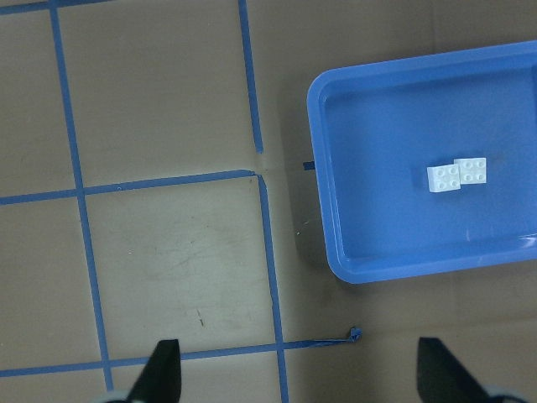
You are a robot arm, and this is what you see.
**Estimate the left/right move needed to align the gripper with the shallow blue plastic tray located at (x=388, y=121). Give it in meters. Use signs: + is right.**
+0.140

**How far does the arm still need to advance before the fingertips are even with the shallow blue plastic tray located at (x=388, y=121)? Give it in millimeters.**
354

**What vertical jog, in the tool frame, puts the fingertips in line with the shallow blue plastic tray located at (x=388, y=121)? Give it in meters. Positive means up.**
+0.126

